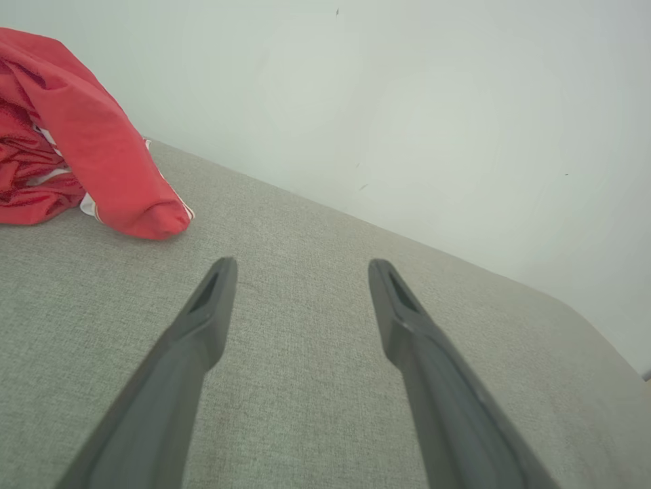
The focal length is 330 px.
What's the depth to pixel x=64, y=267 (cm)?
20.0 cm
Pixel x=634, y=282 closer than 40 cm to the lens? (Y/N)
N
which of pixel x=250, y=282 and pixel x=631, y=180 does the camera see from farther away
Pixel x=631, y=180
